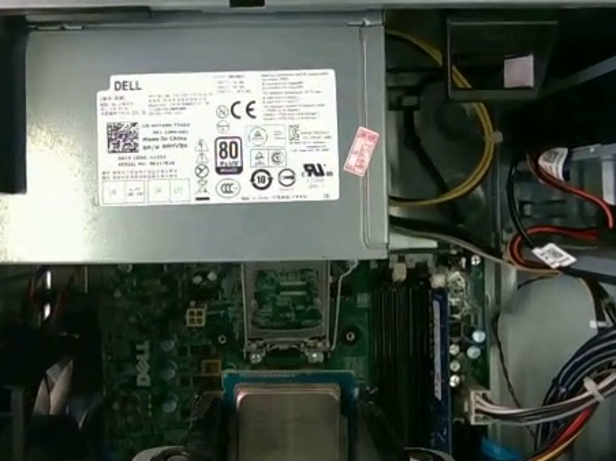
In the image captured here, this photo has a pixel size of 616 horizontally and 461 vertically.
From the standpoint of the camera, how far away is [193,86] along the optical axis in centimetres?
17.1

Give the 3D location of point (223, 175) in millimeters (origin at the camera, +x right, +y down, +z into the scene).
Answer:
(-28, -18, 173)

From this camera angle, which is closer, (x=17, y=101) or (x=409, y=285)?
(x=17, y=101)

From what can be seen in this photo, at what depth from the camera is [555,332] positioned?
349mm

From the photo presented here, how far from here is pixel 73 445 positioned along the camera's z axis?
0.218 m

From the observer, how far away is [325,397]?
0.157m

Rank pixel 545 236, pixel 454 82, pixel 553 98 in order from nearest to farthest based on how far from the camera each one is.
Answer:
pixel 454 82 < pixel 553 98 < pixel 545 236

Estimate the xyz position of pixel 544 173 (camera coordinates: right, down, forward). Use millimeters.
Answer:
(117, -29, 279)

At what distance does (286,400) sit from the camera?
155 mm

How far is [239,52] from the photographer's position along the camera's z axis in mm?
172

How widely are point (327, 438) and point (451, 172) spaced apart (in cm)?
22.1

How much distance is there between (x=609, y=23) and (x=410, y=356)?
0.198m

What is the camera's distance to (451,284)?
0.329m

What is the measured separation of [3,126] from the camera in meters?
0.158

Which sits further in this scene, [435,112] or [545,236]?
[435,112]

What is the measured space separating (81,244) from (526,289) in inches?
10.78

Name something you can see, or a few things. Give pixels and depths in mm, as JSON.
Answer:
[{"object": "silver power supply", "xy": [202, 138], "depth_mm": 172}, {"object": "green motherboard", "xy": [163, 348], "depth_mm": 305}, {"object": "cpu", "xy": [287, 439], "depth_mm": 154}]

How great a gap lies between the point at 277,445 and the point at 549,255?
0.167m
